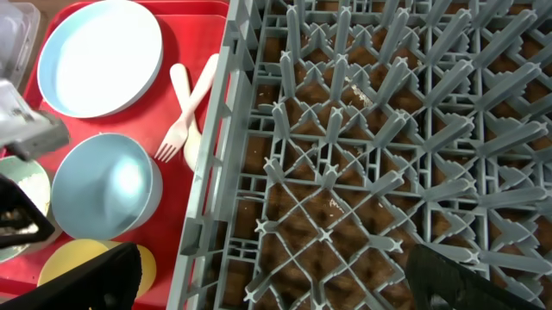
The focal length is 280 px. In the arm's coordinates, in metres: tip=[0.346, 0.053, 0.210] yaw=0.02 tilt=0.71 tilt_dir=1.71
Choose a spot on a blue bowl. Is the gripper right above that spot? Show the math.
Blue bowl: pixel (108, 181)
Spot straight below the gripper: (293, 240)
Error right in the image ≈ -0.225 m
Error up in the image ≈ 0.067 m
Image right, in the arm's axes = (cos(yaw), sin(yaw)) = (cos(0.02), sin(0.02)) = (1.000, 0.020)
Image up, in the arm's axes = (-sin(yaw), cos(yaw)) = (-0.020, 1.000)
Move = error right × image right + error up × image up = -0.225 × (1.000, 0.020) + 0.067 × (-0.020, 1.000) = (-0.226, 0.062) m
Goal = tip + move = (0.346, 0.053) + (-0.226, 0.062) = (0.120, 0.115) m
Distance to move = √((-0.226)² + 0.062²) = 0.234 m
Lined up (within 0.02 m)? 0.234 ≥ 0.02, so no
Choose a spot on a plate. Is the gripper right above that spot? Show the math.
Plate: pixel (100, 59)
Spot straight below the gripper: (293, 240)
Error right in the image ≈ -0.275 m
Error up in the image ≈ 0.246 m
Image right, in the arm's axes = (cos(yaw), sin(yaw)) = (cos(0.02), sin(0.02)) = (1.000, 0.020)
Image up, in the arm's axes = (-sin(yaw), cos(yaw)) = (-0.020, 1.000)
Move = error right × image right + error up × image up = -0.275 × (1.000, 0.020) + 0.246 × (-0.020, 1.000) = (-0.280, 0.240) m
Goal = tip + move = (0.346, 0.053) + (-0.280, 0.240) = (0.066, 0.293) m
Distance to move = √((-0.280)² + 0.240²) = 0.369 m
Lined up (within 0.02 m)? 0.369 ≥ 0.02, so no
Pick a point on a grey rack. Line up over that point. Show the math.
Grey rack: pixel (484, 186)
Spot straight below the gripper: (293, 240)
Error right in the image ≈ 0.193 m
Error up in the image ≈ 0.055 m
Image right, in the arm's axes = (cos(yaw), sin(yaw)) = (cos(0.02), sin(0.02)) = (1.000, 0.020)
Image up, in the arm's axes = (-sin(yaw), cos(yaw)) = (-0.020, 1.000)
Move = error right × image right + error up × image up = 0.193 × (1.000, 0.020) + 0.055 × (-0.020, 1.000) = (0.192, 0.059) m
Goal = tip + move = (0.346, 0.053) + (0.192, 0.059) = (0.538, 0.112) m
Distance to move = √(0.192² + 0.059²) = 0.201 m
Lined up before moving (within 0.02 m)? 0.201 ≥ 0.02, so no
